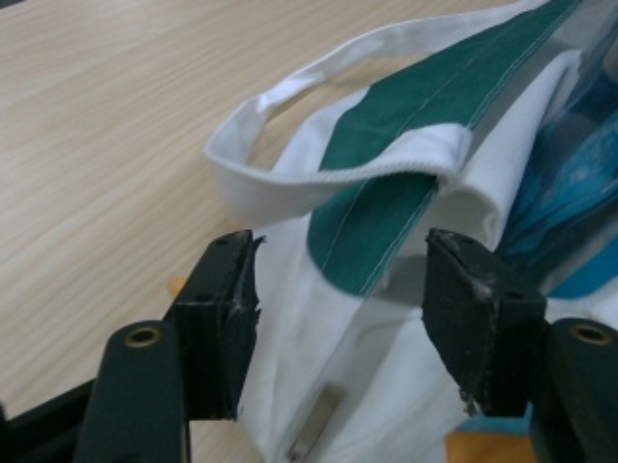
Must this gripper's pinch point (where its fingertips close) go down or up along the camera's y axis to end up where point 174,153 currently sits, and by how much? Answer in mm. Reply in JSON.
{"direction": "up", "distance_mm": 60}

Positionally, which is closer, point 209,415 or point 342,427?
point 209,415

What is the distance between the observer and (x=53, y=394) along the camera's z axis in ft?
0.620

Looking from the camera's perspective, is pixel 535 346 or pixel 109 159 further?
pixel 109 159

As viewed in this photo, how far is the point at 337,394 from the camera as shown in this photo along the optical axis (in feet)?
0.606

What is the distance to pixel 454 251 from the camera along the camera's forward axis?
90mm

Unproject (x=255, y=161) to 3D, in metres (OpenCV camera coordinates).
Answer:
(-0.036, -0.047, 0.281)

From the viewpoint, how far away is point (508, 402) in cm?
7.5

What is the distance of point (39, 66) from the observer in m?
0.318

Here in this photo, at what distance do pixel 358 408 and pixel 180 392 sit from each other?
139mm

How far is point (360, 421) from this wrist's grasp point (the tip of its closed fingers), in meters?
0.097

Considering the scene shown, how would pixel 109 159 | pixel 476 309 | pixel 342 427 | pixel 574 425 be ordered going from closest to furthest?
1. pixel 574 425
2. pixel 476 309
3. pixel 342 427
4. pixel 109 159

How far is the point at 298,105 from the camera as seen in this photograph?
0.315 metres

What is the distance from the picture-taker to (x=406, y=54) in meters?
0.336

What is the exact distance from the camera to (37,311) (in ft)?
0.688

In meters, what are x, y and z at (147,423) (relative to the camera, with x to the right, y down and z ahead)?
(-0.020, 0.024, 0.052)

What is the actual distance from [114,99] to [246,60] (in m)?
0.108

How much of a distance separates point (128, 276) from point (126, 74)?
18.0 centimetres

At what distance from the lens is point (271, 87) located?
326 mm

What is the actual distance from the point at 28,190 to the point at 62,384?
126 mm

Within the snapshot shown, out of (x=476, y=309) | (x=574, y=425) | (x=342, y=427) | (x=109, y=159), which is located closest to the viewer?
(x=574, y=425)

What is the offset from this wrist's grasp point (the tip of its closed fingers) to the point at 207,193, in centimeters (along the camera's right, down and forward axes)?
(-7.3, -3.1, 14.8)

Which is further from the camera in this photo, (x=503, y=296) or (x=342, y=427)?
(x=342, y=427)

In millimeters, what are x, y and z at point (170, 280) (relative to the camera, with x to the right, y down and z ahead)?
(-74, 26, 225)

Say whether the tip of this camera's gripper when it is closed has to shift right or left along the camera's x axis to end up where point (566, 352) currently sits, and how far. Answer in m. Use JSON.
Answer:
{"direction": "right", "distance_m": 0.029}

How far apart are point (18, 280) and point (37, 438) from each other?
0.192 metres

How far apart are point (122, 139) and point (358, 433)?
0.763ft
